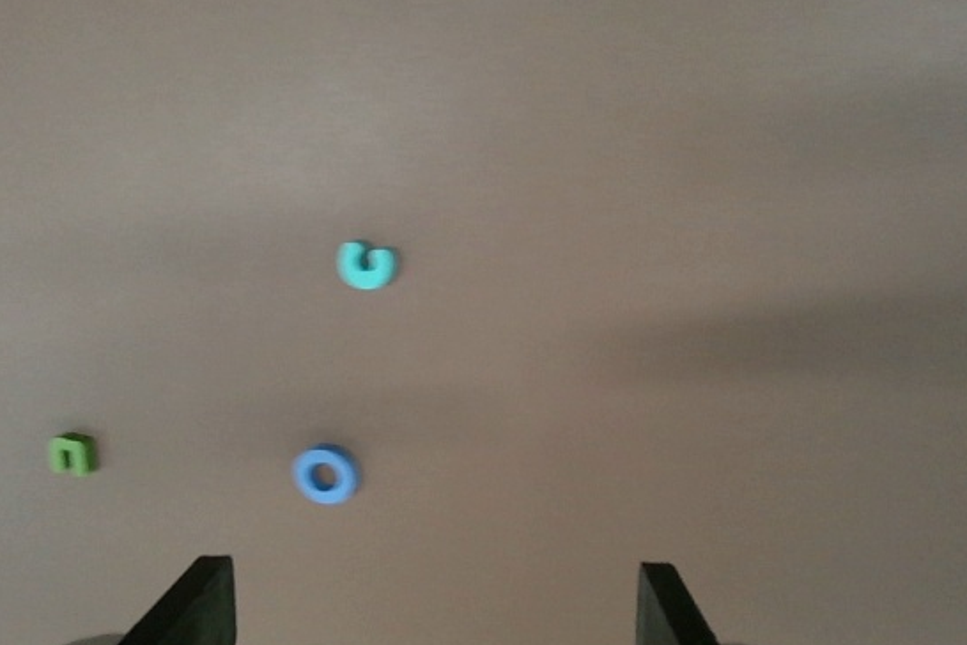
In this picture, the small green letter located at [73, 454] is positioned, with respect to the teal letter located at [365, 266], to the left.
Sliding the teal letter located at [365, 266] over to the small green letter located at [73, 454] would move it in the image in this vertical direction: down.
